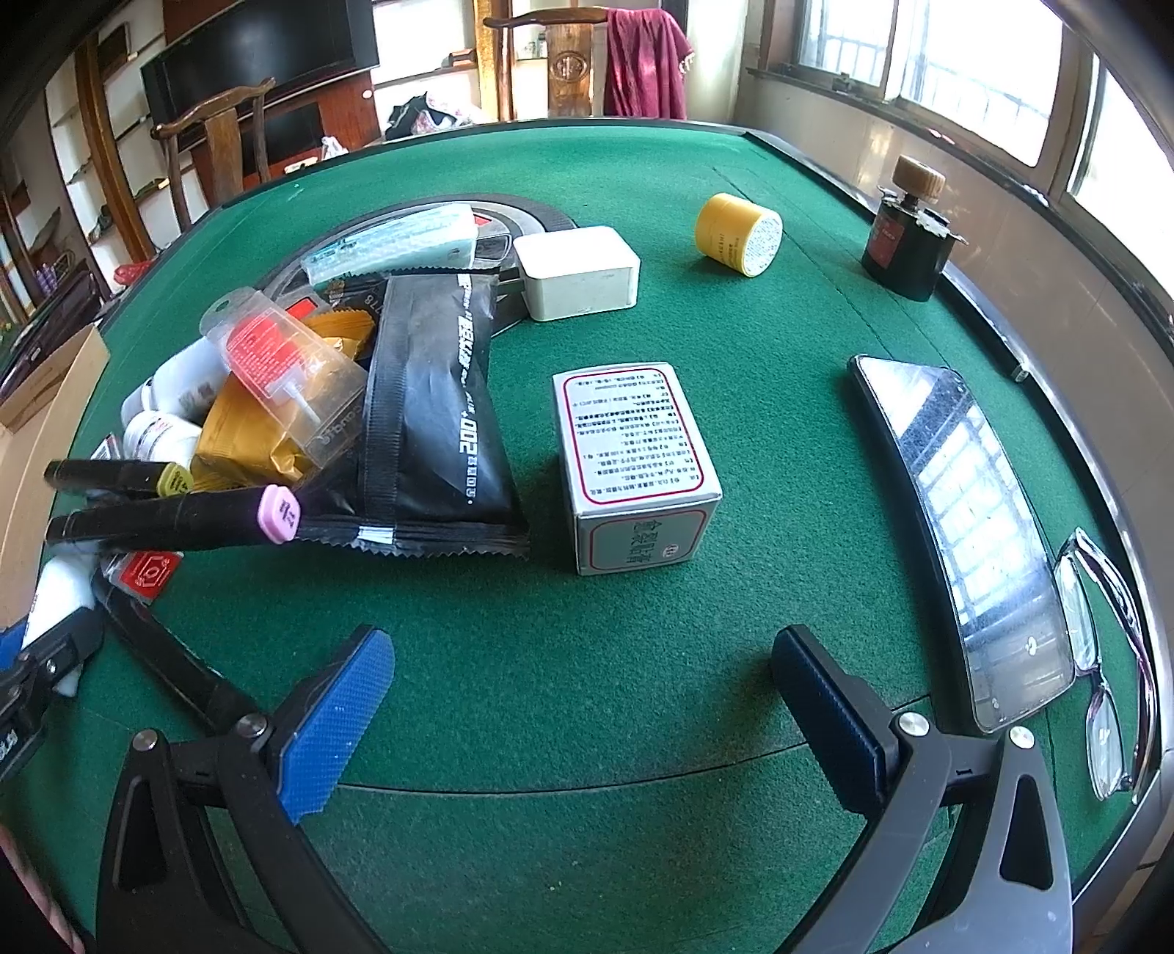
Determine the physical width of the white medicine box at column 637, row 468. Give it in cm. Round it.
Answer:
Approximately 3 cm.
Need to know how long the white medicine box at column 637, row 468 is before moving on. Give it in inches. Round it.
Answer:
close to 2 in
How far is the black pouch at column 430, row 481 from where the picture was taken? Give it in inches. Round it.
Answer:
Around 4 in.
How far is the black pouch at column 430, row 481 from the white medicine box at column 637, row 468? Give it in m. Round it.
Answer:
I'd say 0.05 m.
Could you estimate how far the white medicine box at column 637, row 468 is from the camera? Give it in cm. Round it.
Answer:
I'd estimate 10 cm.
